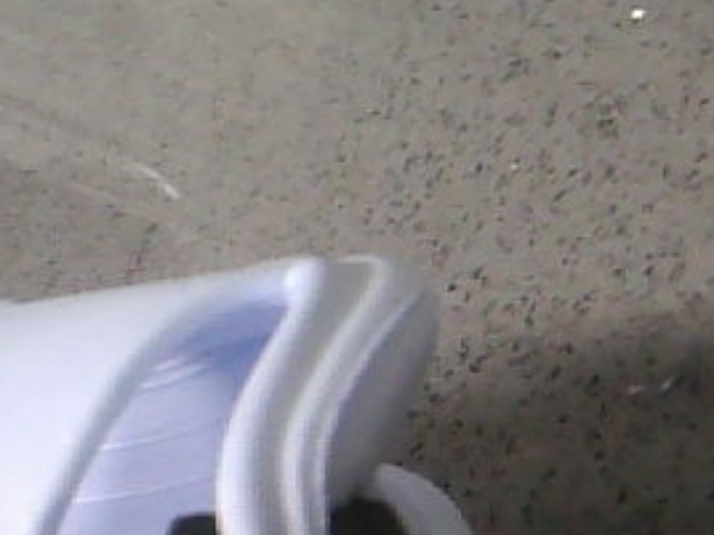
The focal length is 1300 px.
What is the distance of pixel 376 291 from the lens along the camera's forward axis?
0.13 meters

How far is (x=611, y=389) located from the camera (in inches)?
11.42

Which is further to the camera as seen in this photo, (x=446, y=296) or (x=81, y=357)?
(x=446, y=296)

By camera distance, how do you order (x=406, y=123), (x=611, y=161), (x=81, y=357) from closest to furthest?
1. (x=81, y=357)
2. (x=611, y=161)
3. (x=406, y=123)

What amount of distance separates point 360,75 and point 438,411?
0.427 feet

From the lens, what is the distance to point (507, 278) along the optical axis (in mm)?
328

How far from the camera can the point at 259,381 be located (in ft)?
0.39

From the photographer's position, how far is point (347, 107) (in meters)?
0.42

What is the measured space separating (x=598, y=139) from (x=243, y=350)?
189 mm

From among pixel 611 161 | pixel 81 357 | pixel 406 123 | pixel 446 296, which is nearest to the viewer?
pixel 81 357

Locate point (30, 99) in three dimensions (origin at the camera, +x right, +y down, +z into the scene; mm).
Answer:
(-166, -85, 655)

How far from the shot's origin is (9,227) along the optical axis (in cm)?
61.6

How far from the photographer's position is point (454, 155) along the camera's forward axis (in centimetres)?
36.4

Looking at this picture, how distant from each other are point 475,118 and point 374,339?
246 millimetres

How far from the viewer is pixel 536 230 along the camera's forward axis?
0.33 meters

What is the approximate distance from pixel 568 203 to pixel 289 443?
0.720 feet

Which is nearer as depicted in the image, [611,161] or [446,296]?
[611,161]

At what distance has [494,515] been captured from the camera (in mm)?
304

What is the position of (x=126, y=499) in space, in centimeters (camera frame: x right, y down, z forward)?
(-3.0, 3.0, 16.6)

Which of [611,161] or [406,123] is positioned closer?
[611,161]

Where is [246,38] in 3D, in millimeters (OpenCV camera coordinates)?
(-42, -86, 488)

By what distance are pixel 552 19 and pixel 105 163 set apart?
25.6 centimetres

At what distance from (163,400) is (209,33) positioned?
0.37 m
